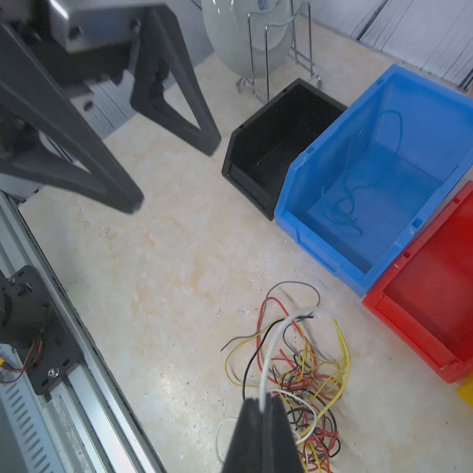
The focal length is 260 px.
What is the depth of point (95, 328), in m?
0.396
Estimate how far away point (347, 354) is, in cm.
33.3
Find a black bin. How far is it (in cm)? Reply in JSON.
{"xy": [276, 133], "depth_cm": 44.9}
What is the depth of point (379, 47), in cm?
52.6
